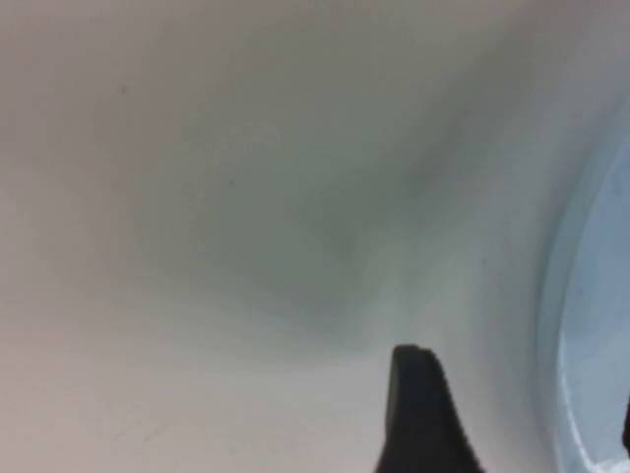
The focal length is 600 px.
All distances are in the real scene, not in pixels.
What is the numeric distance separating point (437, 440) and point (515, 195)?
7.7cm

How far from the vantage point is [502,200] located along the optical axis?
14.0 centimetres

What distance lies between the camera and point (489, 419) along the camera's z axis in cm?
14.7

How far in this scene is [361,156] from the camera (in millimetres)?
133

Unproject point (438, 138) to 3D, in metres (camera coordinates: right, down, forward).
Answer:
(0.027, -0.024, 0.136)

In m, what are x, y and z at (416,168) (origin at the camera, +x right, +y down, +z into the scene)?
(0.023, -0.017, 0.136)

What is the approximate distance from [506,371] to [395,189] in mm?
53

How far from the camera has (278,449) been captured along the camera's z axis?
138 mm

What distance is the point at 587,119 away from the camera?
14.0 cm

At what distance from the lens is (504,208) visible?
5.53 inches

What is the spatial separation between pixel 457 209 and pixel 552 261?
0.090 feet

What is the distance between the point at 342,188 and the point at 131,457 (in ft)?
0.248

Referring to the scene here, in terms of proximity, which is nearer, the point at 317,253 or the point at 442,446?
the point at 442,446

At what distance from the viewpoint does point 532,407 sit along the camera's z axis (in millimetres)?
148

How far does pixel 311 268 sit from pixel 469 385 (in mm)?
49

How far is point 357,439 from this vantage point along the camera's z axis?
0.141m

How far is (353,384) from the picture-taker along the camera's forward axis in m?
0.139

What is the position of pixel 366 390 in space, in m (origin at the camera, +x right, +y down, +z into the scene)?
(0.012, 0.035, 0.140)

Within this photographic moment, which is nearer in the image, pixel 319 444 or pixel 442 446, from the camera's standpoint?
pixel 442 446
